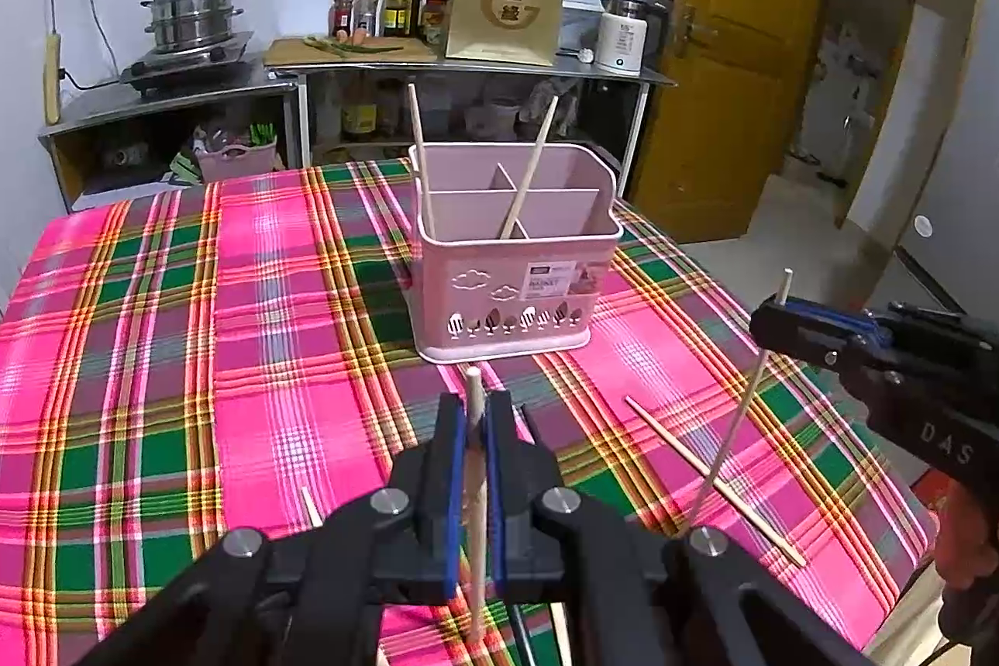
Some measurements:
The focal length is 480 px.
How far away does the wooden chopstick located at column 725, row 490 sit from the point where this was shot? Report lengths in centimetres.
27.8cm
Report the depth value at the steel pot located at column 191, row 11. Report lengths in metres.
0.925m
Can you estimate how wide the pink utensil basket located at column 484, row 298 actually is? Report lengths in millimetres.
142mm
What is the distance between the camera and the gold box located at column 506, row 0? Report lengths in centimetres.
104.8cm
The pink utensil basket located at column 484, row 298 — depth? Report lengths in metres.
0.336m
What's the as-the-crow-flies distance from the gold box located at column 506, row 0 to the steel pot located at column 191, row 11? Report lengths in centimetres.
81.8cm
